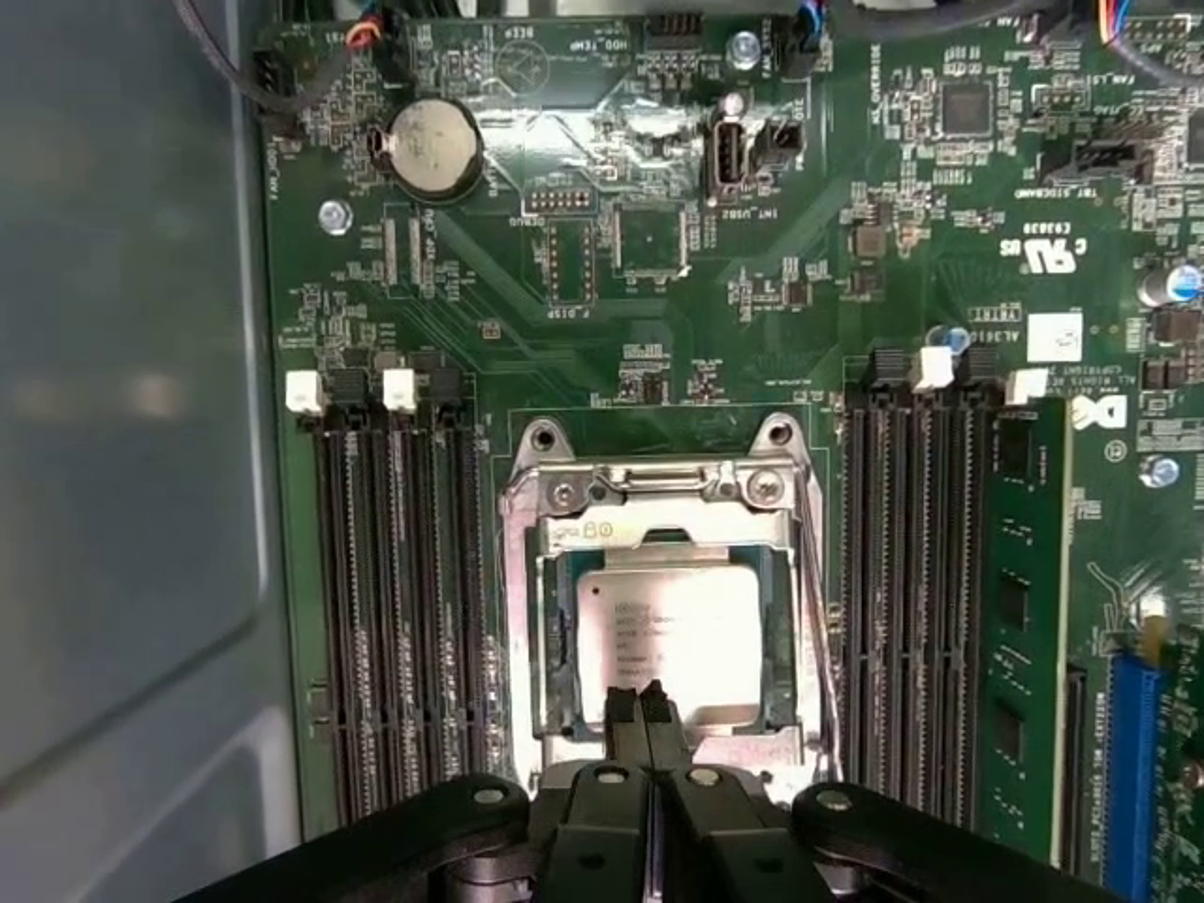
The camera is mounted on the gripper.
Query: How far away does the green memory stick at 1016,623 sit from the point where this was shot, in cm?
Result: 16.4 cm
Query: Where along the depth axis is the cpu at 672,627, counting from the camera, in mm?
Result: 173 mm
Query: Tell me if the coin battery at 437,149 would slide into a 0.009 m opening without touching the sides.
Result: no
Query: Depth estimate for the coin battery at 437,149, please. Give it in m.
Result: 0.166 m
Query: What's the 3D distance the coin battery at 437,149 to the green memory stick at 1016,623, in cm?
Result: 16.6 cm
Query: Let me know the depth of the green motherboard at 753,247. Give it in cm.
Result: 17.5 cm
